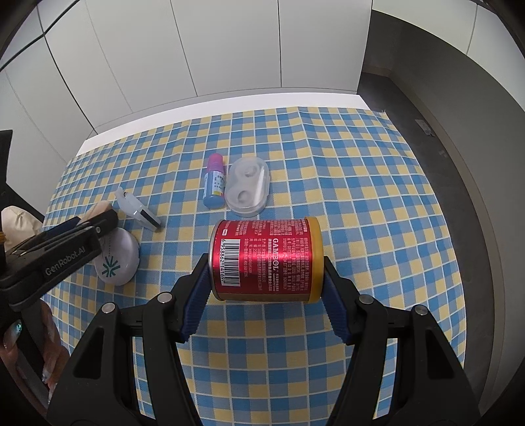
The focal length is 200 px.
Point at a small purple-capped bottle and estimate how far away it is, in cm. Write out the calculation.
Position in the image: (214, 185)
Edge pixels: (204, 180), (225, 181)
Span in the image = √((225 − 204)² + (181 − 180)²) = 21 px
Physical span ≈ 1.9 cm
Distance = focal length × physical span ÷ span in the image = 200 × 1.9 ÷ 21 = 18.1 cm
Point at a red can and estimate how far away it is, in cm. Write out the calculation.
Position in the image: (266, 259)
Edge pixels: (208, 259), (323, 259)
Span in the image = 323 − 208 = 115 px
Physical span ≈ 5.6 cm
Distance = focal length × physical span ÷ span in the image = 200 × 5.6 ÷ 115 = 9.7 cm
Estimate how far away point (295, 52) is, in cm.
75.7
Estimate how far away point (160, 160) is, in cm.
22.0
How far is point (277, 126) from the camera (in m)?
0.231
